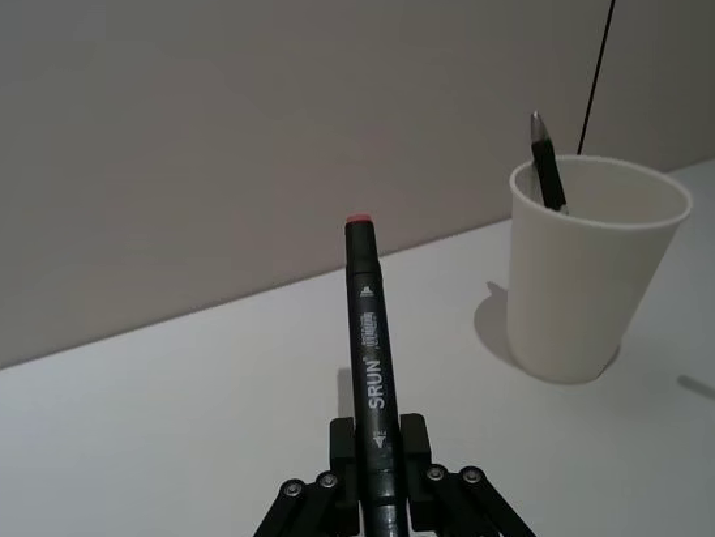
Checking: how far is the white paper cup at pixel (591, 269) from my camera right now? No need to be exact. Tell me briefly.
246 mm or so.
Tell me the distance between the camera and the spot at (8, 179). No need to be exact. Tell me briefly.
273 mm.
Can you tell how far the spot at (274, 404) is from the camera? No need to be exact. Tell me briefly.
Roughly 281 mm from the viewpoint.
Camera-wise, the spot at (543, 118) or the spot at (26, 50), which is closer? Tell me briefly.
It's the spot at (26, 50).
What's the distance to the spot at (332, 405) from the camera position? No need to be exact. Tell me briefly.
Roughly 281 mm.
which is deeper the spot at (219, 288) or the spot at (607, 186)
Tell me briefly.
My answer is the spot at (219, 288).
Not the pixel distance, the real one: how far is the spot at (607, 186) from the white paper cup at pixel (591, 269)? No need to be exact. Tell me briefly.
The distance is about 70 mm.
